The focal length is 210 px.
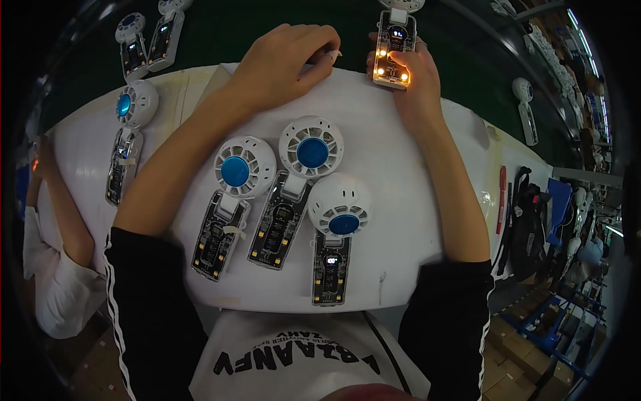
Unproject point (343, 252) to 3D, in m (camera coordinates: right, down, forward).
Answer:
(0.021, 0.051, 0.233)

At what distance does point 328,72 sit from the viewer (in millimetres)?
176

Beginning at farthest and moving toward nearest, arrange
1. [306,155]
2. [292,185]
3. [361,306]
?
[361,306]
[292,185]
[306,155]

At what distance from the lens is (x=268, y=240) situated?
0.214 metres

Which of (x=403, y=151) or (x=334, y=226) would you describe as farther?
(x=403, y=151)

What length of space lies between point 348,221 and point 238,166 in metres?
0.107

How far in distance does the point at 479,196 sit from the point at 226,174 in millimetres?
379

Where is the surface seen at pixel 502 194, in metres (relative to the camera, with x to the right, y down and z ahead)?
(0.358, -0.026, 0.299)

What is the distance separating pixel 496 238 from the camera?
32.0cm

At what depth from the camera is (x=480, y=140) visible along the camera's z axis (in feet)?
0.865

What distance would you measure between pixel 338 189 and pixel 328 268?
0.107m

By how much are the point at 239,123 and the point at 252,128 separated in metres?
0.022

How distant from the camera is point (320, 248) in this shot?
0.742 feet

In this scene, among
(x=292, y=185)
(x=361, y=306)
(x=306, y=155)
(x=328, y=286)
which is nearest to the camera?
(x=306, y=155)

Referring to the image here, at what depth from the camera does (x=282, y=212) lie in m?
0.207

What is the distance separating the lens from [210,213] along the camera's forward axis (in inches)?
7.70

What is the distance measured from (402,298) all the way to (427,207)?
150mm

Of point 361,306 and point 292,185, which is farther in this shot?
point 361,306

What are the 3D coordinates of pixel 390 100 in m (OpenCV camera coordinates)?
(0.084, -0.137, 0.228)

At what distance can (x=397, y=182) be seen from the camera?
25.5 cm

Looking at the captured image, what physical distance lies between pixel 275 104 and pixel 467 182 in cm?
24.0

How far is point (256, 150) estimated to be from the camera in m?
0.166
